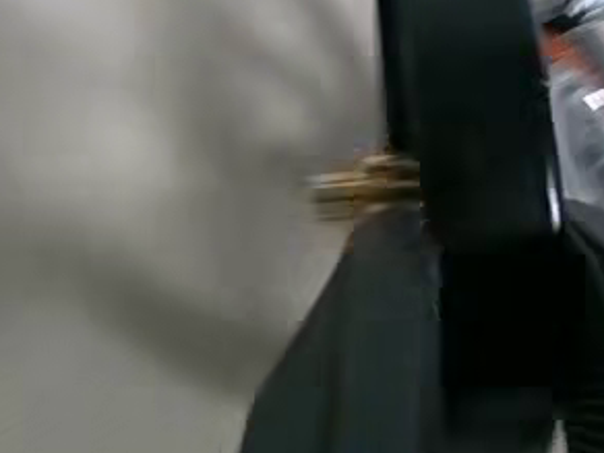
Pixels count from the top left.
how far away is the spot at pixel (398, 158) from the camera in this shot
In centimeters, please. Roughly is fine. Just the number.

10

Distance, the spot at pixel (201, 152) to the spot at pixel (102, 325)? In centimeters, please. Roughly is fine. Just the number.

3

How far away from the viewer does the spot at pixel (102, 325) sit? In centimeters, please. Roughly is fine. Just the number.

11

